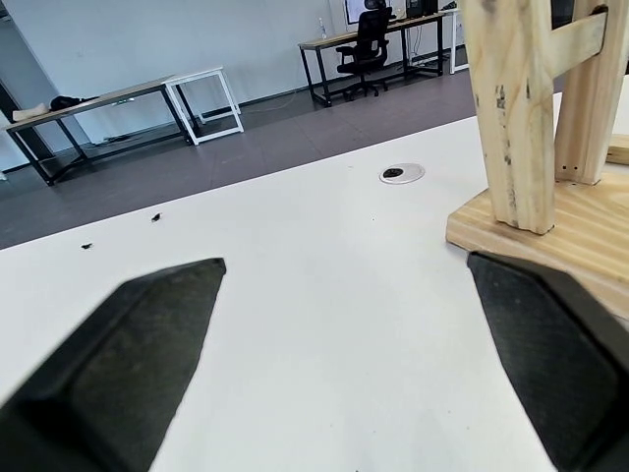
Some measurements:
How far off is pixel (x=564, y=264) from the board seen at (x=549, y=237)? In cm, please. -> A string stretched from the board seen at (x=549, y=237) to pixel (x=564, y=264) would measure 2.8 cm.
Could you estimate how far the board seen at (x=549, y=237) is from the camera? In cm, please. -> The camera is separated from the board seen at (x=549, y=237) by 22.4 cm.
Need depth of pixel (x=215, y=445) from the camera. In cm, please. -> Along the camera's viewing axis, pixel (x=215, y=445) is 18.2 cm out.
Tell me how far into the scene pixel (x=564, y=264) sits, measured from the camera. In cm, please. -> From where the picture was taken, pixel (x=564, y=264) is about 20.4 cm away.
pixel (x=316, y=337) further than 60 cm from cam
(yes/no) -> No.
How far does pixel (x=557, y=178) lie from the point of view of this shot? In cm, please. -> The z-distance from the camera to pixel (x=557, y=178) is 28.0 cm.
